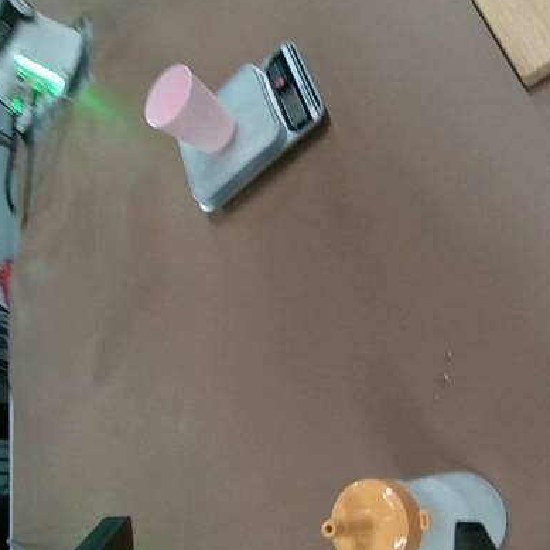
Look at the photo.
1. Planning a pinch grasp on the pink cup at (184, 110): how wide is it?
68 millimeters.
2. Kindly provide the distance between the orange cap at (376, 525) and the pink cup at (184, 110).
495 millimeters.
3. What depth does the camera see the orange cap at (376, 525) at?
315 millimeters.
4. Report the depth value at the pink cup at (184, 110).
601 millimeters.
